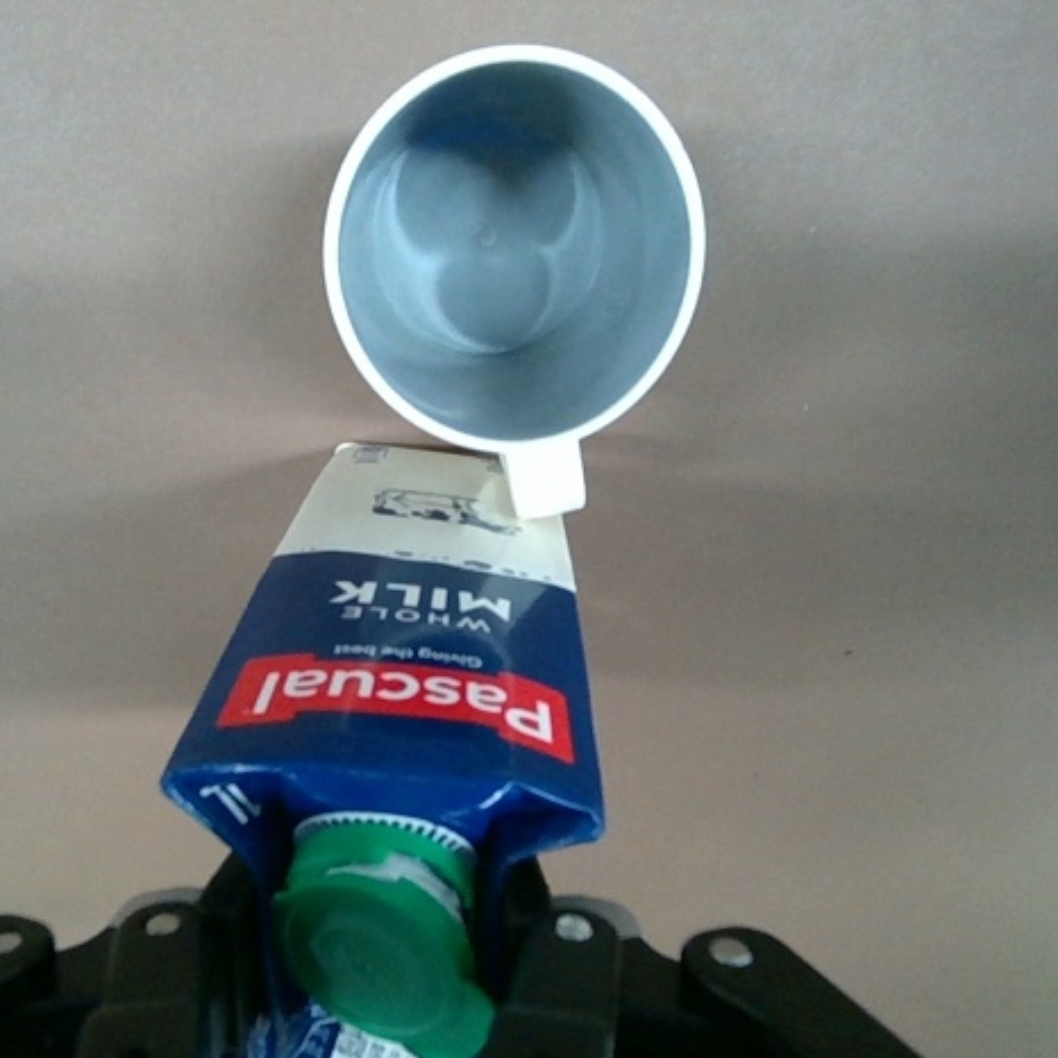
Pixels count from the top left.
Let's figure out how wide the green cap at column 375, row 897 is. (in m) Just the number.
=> 0.026
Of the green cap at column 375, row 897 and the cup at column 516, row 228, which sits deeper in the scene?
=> cup
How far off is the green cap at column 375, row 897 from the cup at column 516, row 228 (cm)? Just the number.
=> 20.1
